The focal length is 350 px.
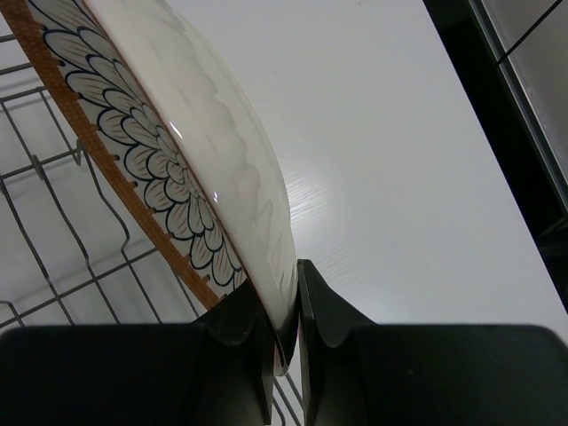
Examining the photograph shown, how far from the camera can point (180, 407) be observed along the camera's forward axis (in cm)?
3.4

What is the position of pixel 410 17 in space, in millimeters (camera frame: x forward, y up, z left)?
(472, 273, -164)

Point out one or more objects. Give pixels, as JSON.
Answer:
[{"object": "plate", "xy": [205, 151]}, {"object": "rack wires", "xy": [62, 223]}]

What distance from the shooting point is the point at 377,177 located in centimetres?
42.5

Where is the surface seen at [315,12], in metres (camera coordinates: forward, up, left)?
(0.425, 0.251, -0.031)

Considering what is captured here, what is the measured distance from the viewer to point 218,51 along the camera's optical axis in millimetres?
380

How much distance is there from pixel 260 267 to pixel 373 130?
378 millimetres

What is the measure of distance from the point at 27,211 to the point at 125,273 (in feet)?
0.327

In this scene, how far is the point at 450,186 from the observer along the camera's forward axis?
0.459 meters

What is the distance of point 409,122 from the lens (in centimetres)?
45.0

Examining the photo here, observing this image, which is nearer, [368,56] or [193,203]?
[193,203]

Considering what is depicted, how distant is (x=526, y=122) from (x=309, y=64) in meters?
0.458

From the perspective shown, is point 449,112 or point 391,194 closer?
point 391,194

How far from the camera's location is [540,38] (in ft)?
1.888

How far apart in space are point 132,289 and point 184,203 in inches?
7.12

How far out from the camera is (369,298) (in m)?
0.402

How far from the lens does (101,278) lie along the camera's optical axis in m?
0.317

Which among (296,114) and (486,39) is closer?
(296,114)
